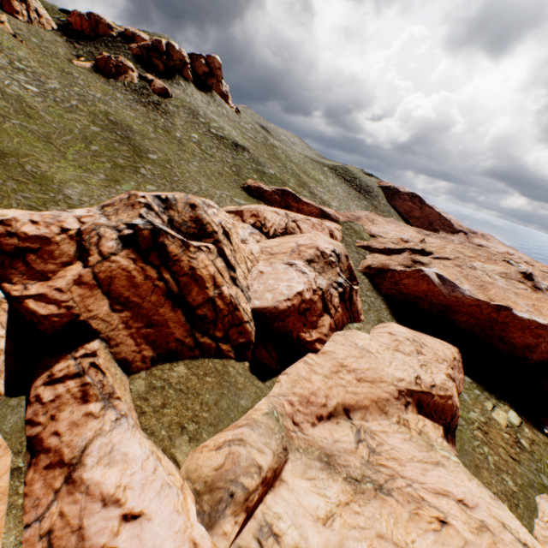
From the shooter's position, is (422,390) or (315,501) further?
(422,390)

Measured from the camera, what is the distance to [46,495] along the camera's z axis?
1073cm

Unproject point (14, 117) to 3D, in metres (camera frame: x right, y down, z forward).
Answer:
(-25.05, -15.11, 26.50)

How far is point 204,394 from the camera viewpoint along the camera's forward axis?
653 inches

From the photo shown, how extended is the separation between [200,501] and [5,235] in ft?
52.8

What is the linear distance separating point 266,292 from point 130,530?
15.7 metres

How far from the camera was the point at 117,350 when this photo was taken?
50.2ft

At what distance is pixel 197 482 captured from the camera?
12562 mm

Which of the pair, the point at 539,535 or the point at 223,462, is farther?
the point at 539,535

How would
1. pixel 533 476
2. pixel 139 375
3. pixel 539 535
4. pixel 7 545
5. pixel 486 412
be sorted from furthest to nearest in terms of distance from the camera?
pixel 486 412, pixel 533 476, pixel 539 535, pixel 139 375, pixel 7 545

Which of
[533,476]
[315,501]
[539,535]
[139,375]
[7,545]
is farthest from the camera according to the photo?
[533,476]

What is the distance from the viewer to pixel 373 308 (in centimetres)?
3422

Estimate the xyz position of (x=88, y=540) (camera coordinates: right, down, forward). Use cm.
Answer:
(-665, 957, 983)

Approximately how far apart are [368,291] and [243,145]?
118ft

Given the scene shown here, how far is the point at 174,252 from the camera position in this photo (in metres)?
17.7

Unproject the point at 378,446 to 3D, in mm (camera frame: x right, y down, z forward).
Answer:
(6615, 10970, 17422)

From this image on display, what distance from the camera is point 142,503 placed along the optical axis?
10930 mm

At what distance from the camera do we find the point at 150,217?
18172 mm

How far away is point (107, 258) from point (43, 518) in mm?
11495

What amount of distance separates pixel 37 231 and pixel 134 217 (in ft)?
16.4

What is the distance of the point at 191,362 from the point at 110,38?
215 ft

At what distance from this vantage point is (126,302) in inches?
627
